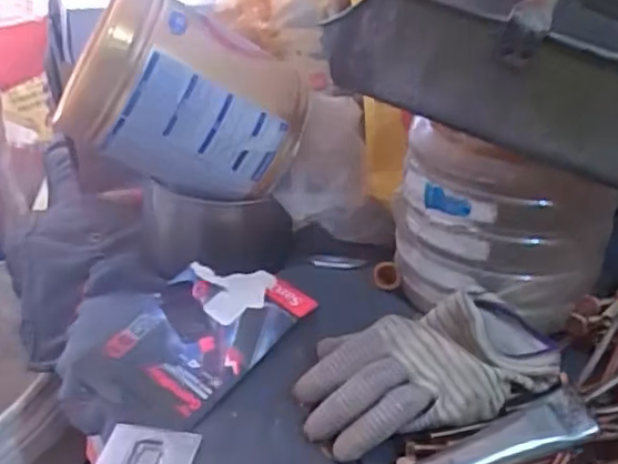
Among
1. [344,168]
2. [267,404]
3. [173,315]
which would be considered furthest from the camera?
[344,168]

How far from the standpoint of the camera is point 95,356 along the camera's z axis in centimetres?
50.9

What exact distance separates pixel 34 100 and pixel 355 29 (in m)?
1.112

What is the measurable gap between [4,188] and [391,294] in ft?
3.712

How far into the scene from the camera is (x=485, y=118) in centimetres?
44.1

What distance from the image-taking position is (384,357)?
46.6cm

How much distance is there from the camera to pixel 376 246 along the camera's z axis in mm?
632

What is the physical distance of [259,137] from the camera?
0.548 meters

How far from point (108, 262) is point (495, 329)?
0.351 metres

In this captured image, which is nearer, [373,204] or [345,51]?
[345,51]

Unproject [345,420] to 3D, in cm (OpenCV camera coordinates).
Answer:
(2.4, 12.1, 45.3)

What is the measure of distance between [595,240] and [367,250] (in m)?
0.196

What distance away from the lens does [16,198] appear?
146.6 cm

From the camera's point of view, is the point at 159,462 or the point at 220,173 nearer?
the point at 159,462

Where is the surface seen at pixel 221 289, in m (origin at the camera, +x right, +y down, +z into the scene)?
(-0.066, 0.043, 0.538)

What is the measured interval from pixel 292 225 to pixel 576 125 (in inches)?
9.60

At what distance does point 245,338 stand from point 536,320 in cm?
21.6

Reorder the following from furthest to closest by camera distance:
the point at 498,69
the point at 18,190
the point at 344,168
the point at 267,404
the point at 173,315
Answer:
the point at 18,190, the point at 344,168, the point at 173,315, the point at 267,404, the point at 498,69

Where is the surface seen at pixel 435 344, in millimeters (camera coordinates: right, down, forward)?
(84, 75, 467)

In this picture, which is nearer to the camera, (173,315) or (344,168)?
(173,315)

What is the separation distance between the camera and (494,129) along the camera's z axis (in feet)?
1.459

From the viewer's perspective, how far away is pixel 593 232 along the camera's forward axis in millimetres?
499

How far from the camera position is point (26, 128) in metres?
1.639
